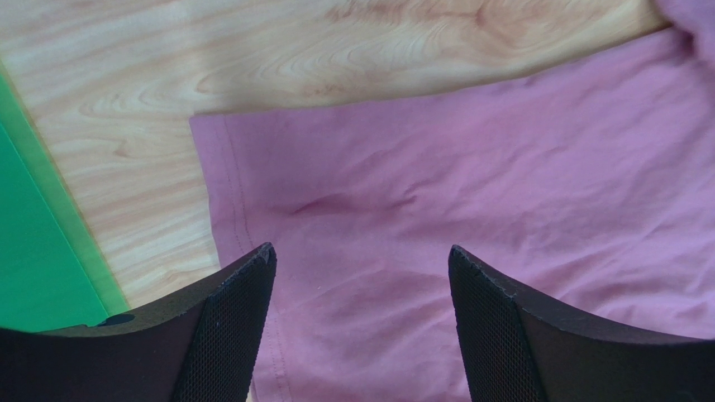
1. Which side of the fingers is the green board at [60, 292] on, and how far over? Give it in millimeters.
178 millimeters to the left.
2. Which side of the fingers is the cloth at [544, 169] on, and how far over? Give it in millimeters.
120 millimeters to the right.
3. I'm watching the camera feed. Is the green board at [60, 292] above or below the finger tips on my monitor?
Below.
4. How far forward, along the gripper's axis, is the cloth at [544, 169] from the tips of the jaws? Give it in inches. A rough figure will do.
4 inches.
